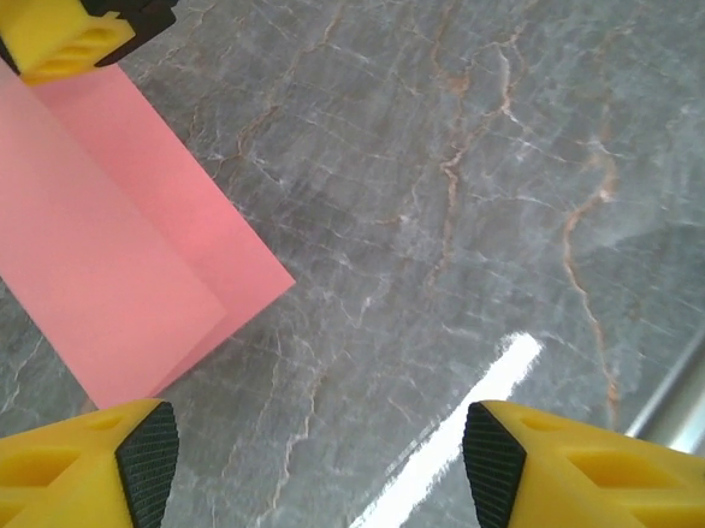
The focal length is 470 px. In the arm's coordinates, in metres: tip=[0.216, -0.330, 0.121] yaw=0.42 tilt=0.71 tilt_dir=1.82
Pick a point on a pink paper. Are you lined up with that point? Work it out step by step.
Pink paper: at (99, 106)
Going straight down, the gripper lands at: (286, 391)
Gap right in the image: about -0.087 m
Gap up in the image: about 0.128 m
Image right, in the arm's axes = (cos(yaw), sin(yaw)) = (cos(0.42), sin(0.42)) = (0.913, 0.408)
Image up, in the arm's axes = (-sin(yaw), cos(yaw)) = (-0.408, 0.913)
Move = gap right * image right + gap up * image up = -0.087 * (0.913, 0.408) + 0.128 * (-0.408, 0.913) = (-0.132, 0.081) m
Target = tip + move = (0.216, -0.330) + (-0.132, 0.081) = (0.084, -0.249) m
Distance to move = sqrt((-0.132)^2 + 0.081^2) = 0.155 m
Lined up (within 0.02 m)? 0.155 >= 0.02, so no
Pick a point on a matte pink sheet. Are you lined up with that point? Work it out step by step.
Matte pink sheet: at (120, 248)
Going straight down, the gripper lands at: (286, 391)
Gap right in the image: about -0.055 m
Gap up in the image: about 0.046 m
Image right, in the arm's axes = (cos(yaw), sin(yaw)) = (cos(0.42), sin(0.42)) = (0.913, 0.408)
Image up, in the arm's axes = (-sin(yaw), cos(yaw)) = (-0.408, 0.913)
Move = gap right * image right + gap up * image up = -0.055 * (0.913, 0.408) + 0.046 * (-0.408, 0.913) = (-0.069, 0.020) m
Target = tip + move = (0.216, -0.330) + (-0.069, 0.020) = (0.147, -0.310) m
Distance to move = sqrt((-0.069)^2 + 0.020^2) = 0.072 m
Lined up (within 0.02 m)? 0.072 >= 0.02, so no
